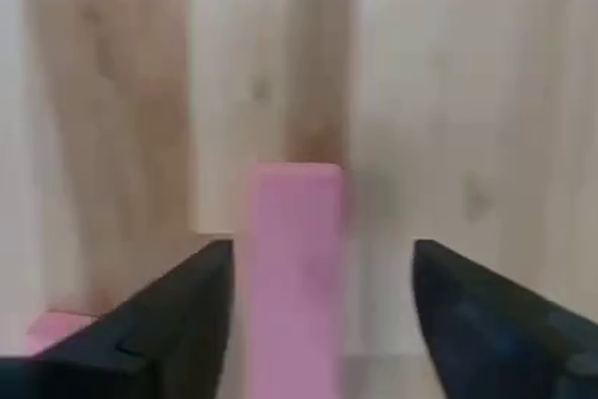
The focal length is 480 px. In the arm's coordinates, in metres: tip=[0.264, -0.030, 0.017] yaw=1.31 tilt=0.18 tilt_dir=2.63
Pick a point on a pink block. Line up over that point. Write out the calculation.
Pink block: pixel (296, 237)
Spot straight below the gripper: (317, 234)
Error right in the picture ≈ -0.005 m
Error up in the picture ≈ 0.000 m
Picture right, in the arm's axes = (cos(yaw), sin(yaw)) = (cos(1.31), sin(1.31)) = (0.258, 0.966)
Picture up, in the arm's axes = (-sin(yaw), cos(yaw)) = (-0.966, 0.258)
Move = error right × picture right + error up × picture up = -0.005 × (0.258, 0.966) + 0.000 × (-0.966, 0.258) = (-0.001, -0.005) m
Goal = tip + move = (0.264, -0.030) + (-0.001, -0.005) = (0.263, -0.035) m
Distance to move = √((-0.001)² + (-0.005)²) = 0.005 m
Lined up before the move (within 0.02 m)? 0.005 < 0.02, so yes
